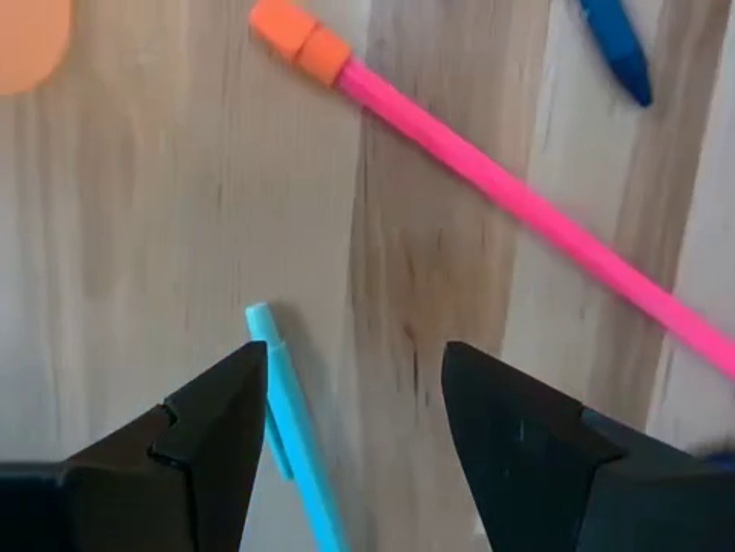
Project the fingertip-to-pink pencil vector onto the approach axis: how long is it?
[1] 0.294 m [2] 0.137 m [3] 0.064 m [4] 0.030 m
4
Measured only along the gripper's pointing direction, how far away from the fingertips is the blue pen at [293, 442]?
0.015 m
what sideways move puts the gripper in line with the blue pen at [293, 442]?
0.017 m to the left
What lateral and vertical jog brings the TCP onto the line toward the pink pencil?
[1] 0.013 m to the left, 0.068 m up [2] 0.013 m to the left, 0.068 m down
1
